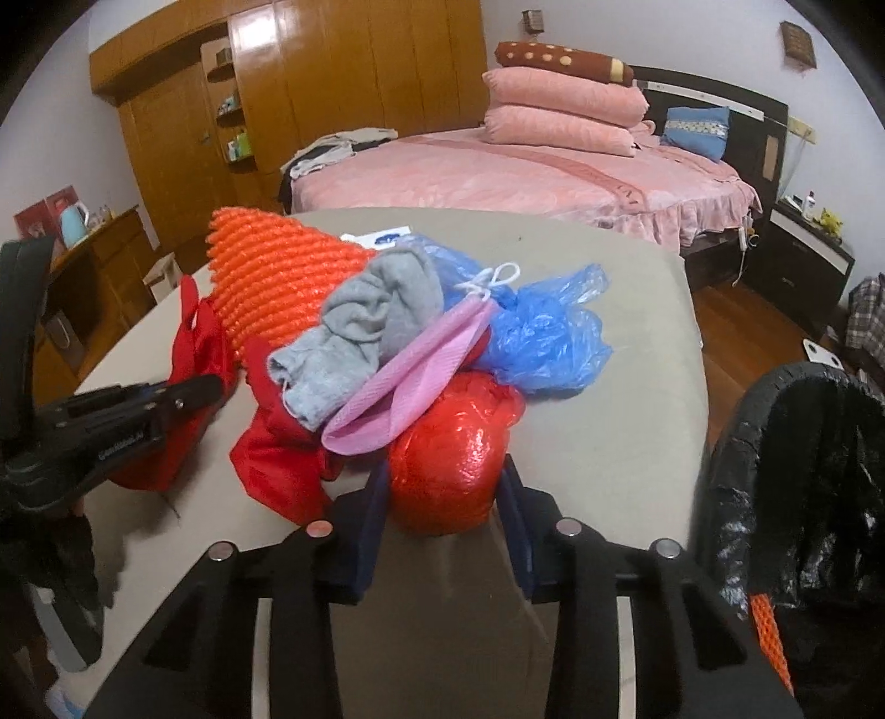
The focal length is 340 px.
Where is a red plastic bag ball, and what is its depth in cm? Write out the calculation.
Position in the image: (447, 463)
Edge pixels: (400, 436), (501, 470)
Size in pixels = √((501 - 400)² + (470 - 436)²) = 107 px
True size ≈ 3.6 cm
Depth = focal length × true size / size in pixels = 340 × 3.6 / 107 = 11.4 cm
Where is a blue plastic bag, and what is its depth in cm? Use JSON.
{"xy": [545, 345], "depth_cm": 14.7}
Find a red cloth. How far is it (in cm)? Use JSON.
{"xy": [281, 463], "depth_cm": 13.5}
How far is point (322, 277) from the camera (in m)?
0.159
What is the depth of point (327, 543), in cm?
7.2
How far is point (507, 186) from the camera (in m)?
0.621
